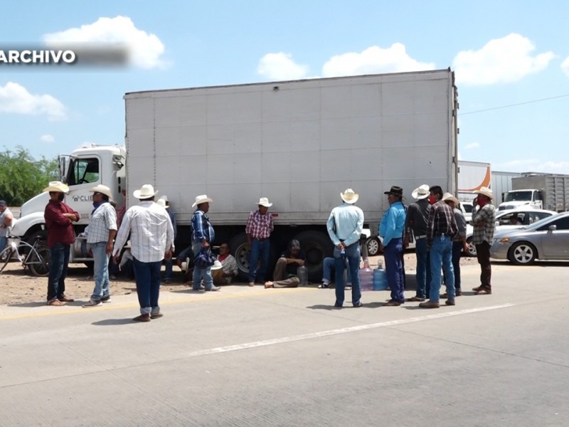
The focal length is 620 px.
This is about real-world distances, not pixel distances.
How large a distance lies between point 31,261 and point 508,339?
1064cm

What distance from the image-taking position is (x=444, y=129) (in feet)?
38.6

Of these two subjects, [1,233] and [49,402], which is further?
[1,233]

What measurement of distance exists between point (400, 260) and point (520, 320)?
2184 mm

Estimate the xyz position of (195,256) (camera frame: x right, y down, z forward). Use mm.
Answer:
(-1694, 816, 11734)

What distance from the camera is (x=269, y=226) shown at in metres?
12.5

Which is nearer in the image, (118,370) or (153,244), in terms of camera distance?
(118,370)

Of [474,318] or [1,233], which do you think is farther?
[1,233]

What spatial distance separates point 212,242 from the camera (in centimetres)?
1280

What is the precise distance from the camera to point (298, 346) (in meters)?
7.05

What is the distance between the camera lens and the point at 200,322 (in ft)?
28.1

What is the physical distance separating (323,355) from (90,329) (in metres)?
3.28

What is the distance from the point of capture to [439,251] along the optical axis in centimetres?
955

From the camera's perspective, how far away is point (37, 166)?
64.6m

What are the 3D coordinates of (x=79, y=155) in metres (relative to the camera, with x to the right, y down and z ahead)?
(-4.71, -1.33, 14.21)

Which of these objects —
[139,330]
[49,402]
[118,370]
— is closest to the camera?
[49,402]

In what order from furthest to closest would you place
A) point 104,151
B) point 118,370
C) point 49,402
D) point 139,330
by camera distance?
point 104,151 > point 139,330 > point 118,370 > point 49,402

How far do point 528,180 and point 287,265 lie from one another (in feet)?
98.8

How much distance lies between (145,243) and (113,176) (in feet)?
20.5

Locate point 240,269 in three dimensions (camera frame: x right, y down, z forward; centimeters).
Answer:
(-95, 119, 1318)

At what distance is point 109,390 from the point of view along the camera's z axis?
547 centimetres

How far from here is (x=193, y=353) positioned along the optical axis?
6.79 m

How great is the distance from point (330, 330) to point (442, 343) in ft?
4.83
